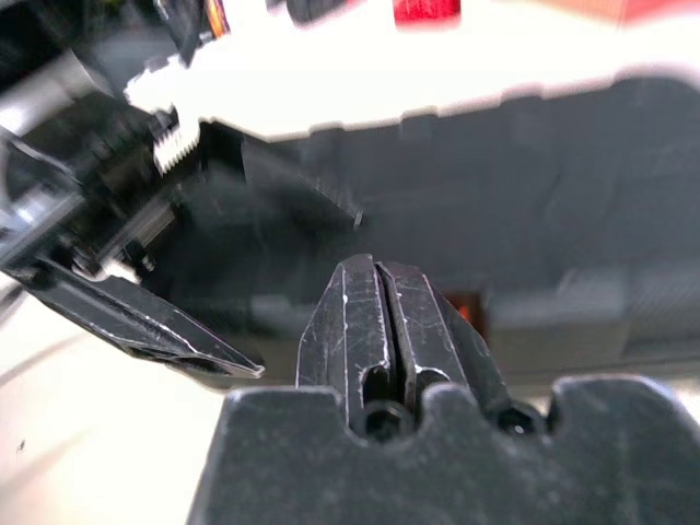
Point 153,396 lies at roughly 20.3 centimeters from the camera.
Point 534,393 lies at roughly 13.6 centimeters from the camera.
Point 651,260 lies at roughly 12.1 centimeters from the camera.
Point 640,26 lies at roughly 31.2 centimeters from the camera.
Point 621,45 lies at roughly 30.2 centimeters from the camera.
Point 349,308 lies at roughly 7.3 centimeters from the camera.
